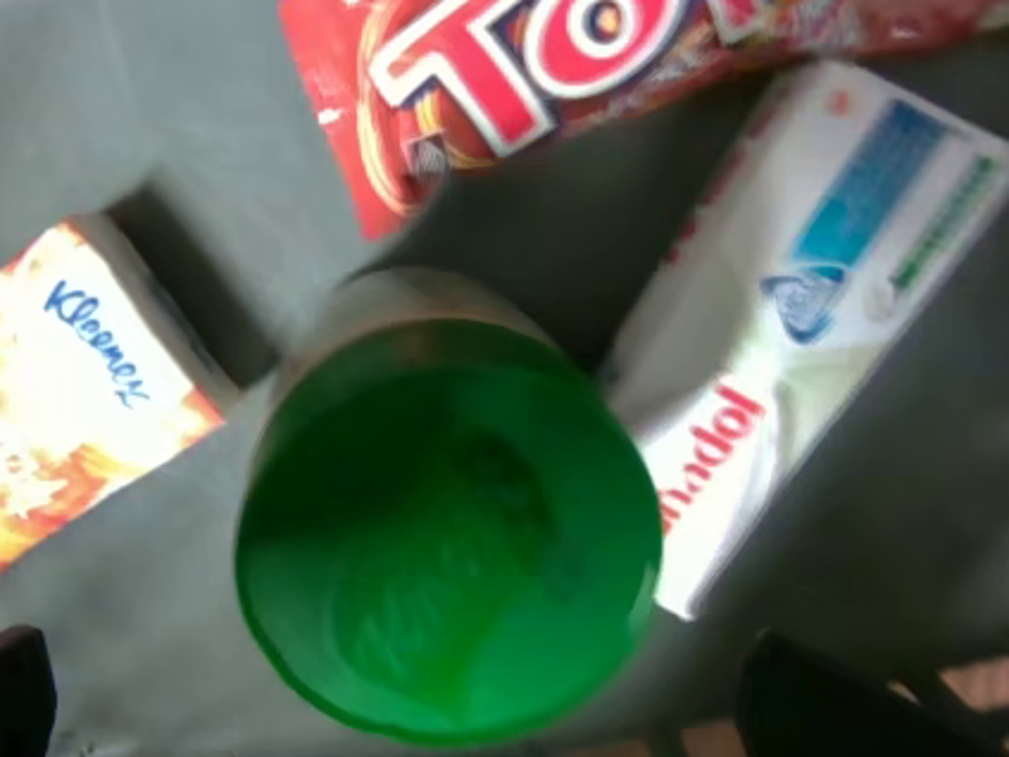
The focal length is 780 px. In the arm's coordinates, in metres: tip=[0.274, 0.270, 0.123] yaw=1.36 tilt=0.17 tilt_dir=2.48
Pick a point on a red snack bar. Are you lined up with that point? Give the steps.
Red snack bar: at (462, 60)
Going straight down, the gripper lands at: (380, 584)
Offset right in the image ≈ 0.018 m
Offset up in the image ≈ 0.078 m
Image right, in the arm's axes = (cos(yaw), sin(yaw)) = (cos(1.36), sin(1.36)) = (0.209, 0.978)
Image up, in the arm's axes = (-sin(yaw), cos(yaw)) = (-0.978, 0.209)
Move = offset right × image right + offset up × image up = 0.018 × (0.209, 0.978) + 0.078 × (-0.978, 0.209) = (-0.073, 0.034) m
New position = tip + move = (0.274, 0.270) + (-0.073, 0.034) = (0.201, 0.304) m
Length of the move = √((-0.073)² + 0.034²) = 0.081 m
Lined up (within 0.02 m)? 0.081 ≥ 0.02, so no
